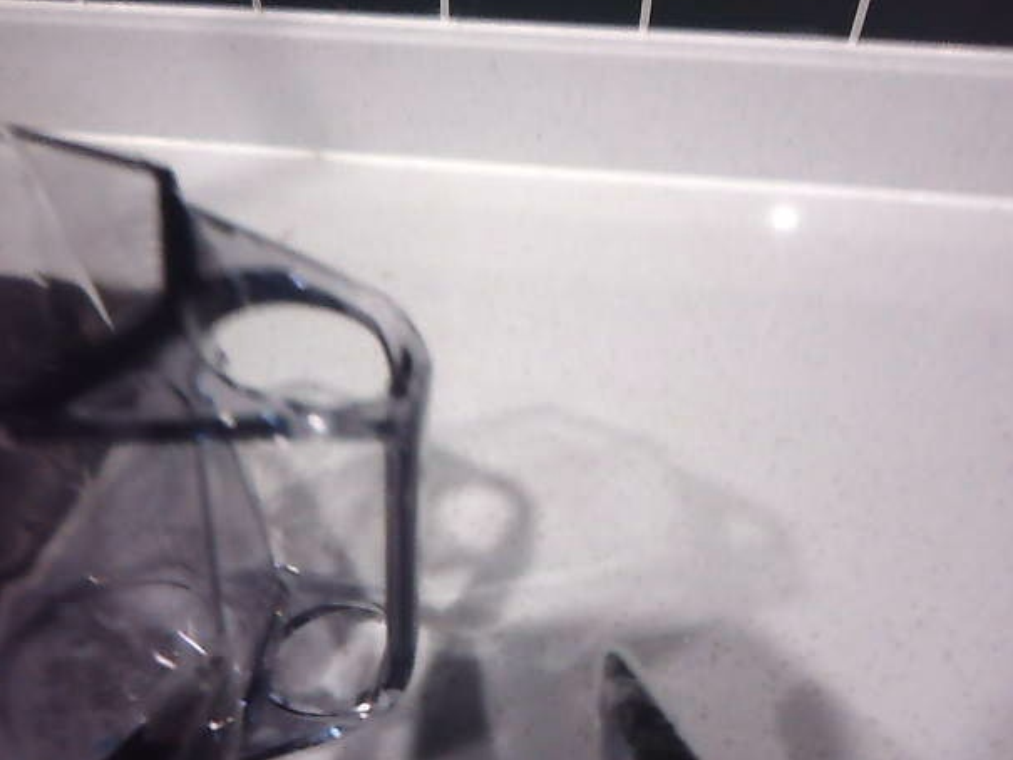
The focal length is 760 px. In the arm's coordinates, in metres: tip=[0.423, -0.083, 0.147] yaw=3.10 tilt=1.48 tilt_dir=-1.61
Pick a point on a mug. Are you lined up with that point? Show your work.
Mug: at (196, 526)
Spot straight below the gripper: below the picture
Gap right in the picture ≈ -0.061 m
Gap up in the picture ≈ 0.068 m
Picture right, in the arm's axes = (cos(yaw), sin(yaw)) = (cos(3.10), sin(3.10)) = (-0.999, 0.042)
Picture up, in the arm's axes = (-sin(yaw), cos(yaw)) = (-0.042, -0.999)
Move = gap right × picture right + gap up × picture up = -0.061 × (-0.999, 0.042) + 0.068 × (-0.042, -0.999) = (0.058, -0.070) m
Goal = tip + move = (0.423, -0.083) + (0.058, -0.070) = (0.481, -0.153) m
Distance to move = √(0.058² + (-0.070)²) = 0.091 m
Lined up (within 0.02 m)? 0.091 ≥ 0.02, so no
